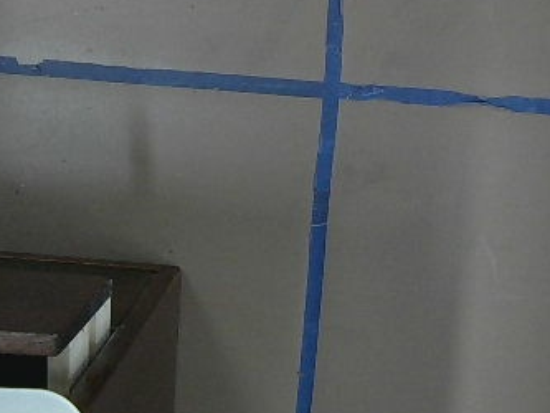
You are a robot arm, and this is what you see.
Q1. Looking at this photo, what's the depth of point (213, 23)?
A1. 46.0 centimetres.

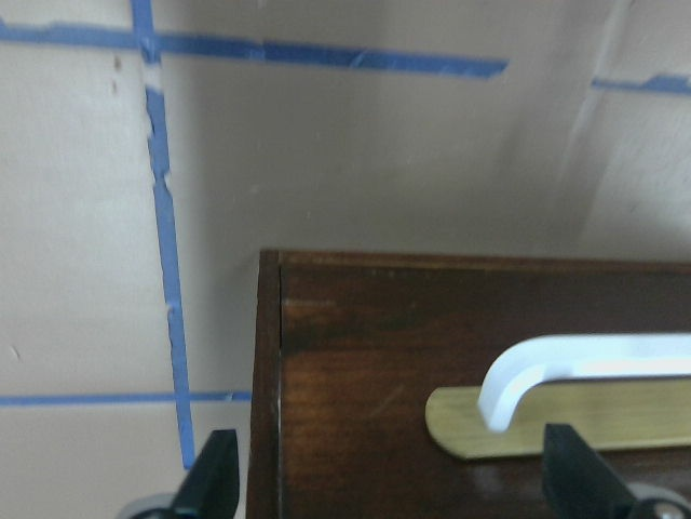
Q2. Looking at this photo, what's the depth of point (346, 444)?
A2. 20.7 centimetres.

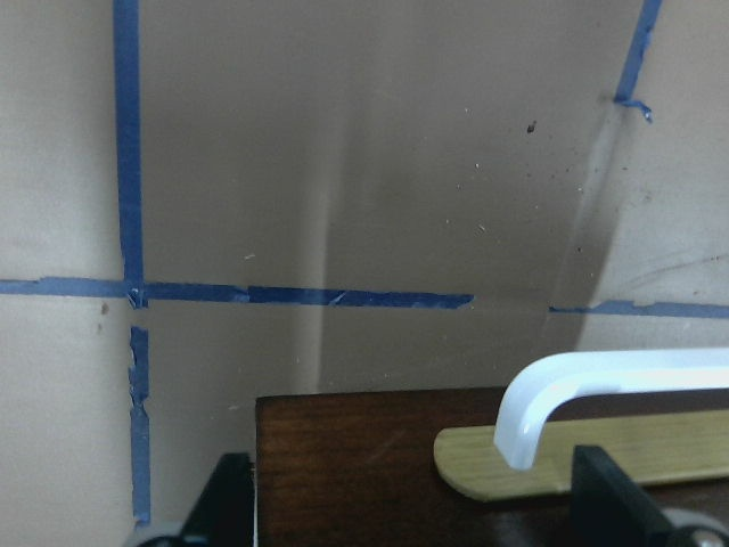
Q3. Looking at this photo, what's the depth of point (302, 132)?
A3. 25.5 centimetres.

